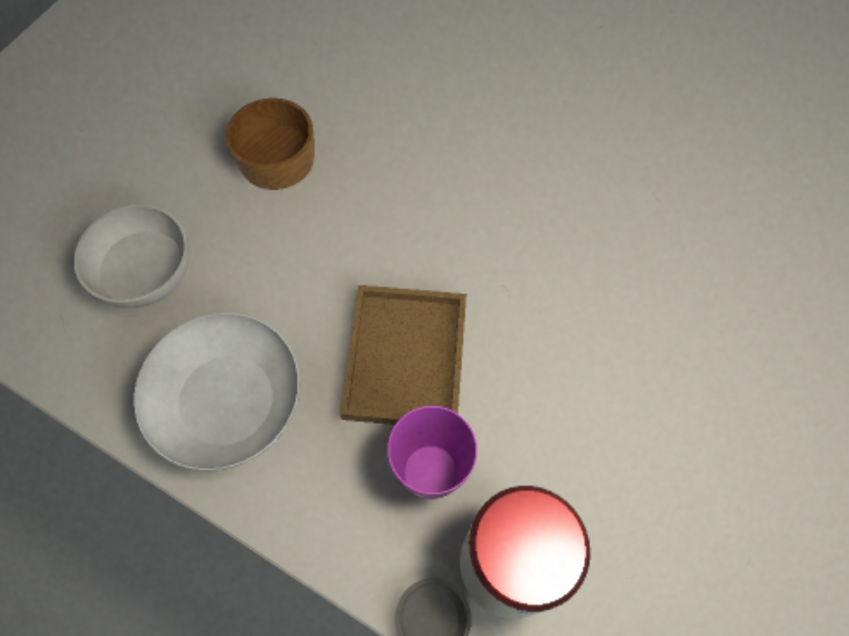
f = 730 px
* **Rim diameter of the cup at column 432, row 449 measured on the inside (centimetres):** 6.0
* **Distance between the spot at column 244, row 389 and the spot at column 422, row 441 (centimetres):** 15.2
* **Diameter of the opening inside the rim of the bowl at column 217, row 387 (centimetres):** 12.6
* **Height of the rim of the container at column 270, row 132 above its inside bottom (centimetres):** 3.3
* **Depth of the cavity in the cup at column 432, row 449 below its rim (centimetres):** 7.1
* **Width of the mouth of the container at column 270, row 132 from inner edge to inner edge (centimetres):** 7.3
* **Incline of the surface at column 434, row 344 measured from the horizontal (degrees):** 0
